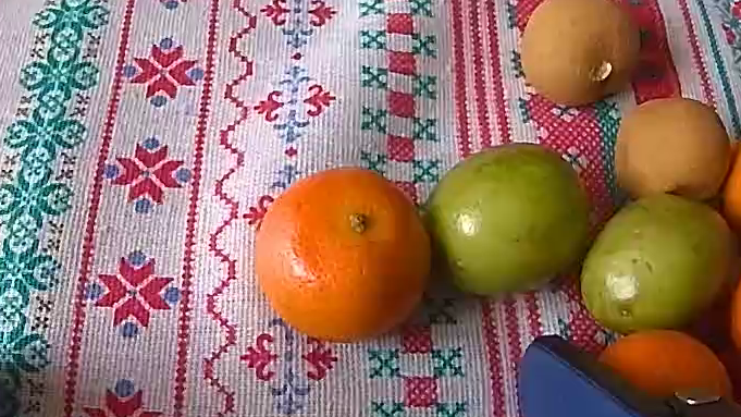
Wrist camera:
In top-left-origin pixel coordinates, would checking whether the y of the orange at (343, 246) exceeds the y of the brown round fruit at (579, 39) return true?
(a) no
(b) yes
(b)
Looking at this photo, which side of the orange at (343, 246) holds the brown round fruit at (579, 39), left or right?
(a) left
(b) right
(b)
Once the image is turned upside down by a half-turn rotation, is the brown round fruit at (579, 39) on the right or left of the orange at (343, 246)?
(a) right
(b) left
(b)
In a NumPy image array indexed as img[row, col] with row 0 at the top, is the row index of the orange at (343, 246) smaller than that of the brown round fruit at (579, 39)?
(a) yes
(b) no
(b)
